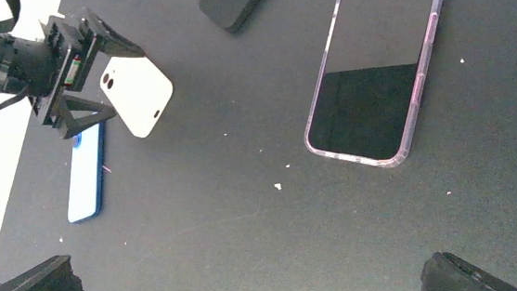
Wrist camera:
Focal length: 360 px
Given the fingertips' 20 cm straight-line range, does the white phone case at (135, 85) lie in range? No.
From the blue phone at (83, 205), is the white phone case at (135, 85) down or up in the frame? up
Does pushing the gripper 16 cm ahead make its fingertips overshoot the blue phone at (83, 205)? No.
